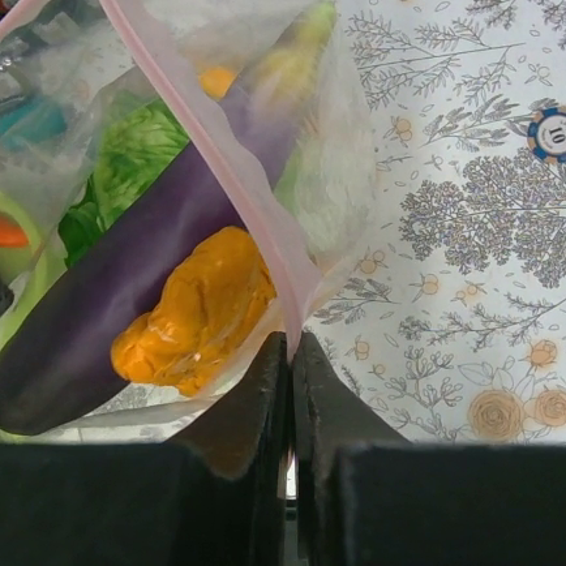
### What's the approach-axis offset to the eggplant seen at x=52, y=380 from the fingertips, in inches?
0.8 inches

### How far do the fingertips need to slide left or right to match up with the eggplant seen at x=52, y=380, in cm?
left 8.9 centimeters

